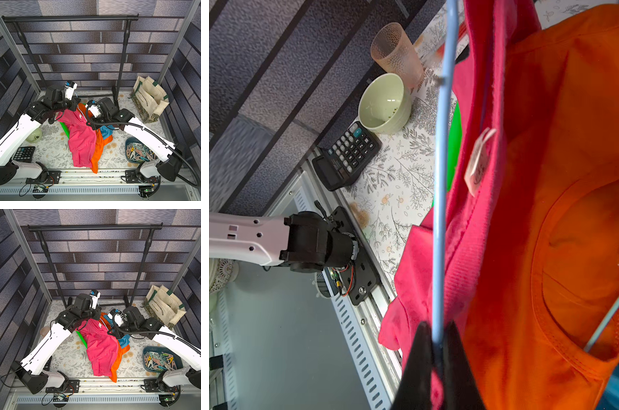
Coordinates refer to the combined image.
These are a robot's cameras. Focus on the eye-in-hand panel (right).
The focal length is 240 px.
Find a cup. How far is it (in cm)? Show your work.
Position in the image: (394, 52)
Edges: (382, 68), (415, 48)
Size in pixels = √((415 − 382)² + (68 − 48)²) = 39 px
Physical size ≈ 7.4 cm
Depth = focal length × physical size ÷ size in pixels = 240 × 7.4 ÷ 39 = 45.5 cm
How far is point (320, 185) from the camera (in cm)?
60.2
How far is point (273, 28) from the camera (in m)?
0.459
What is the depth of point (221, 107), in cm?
48.4
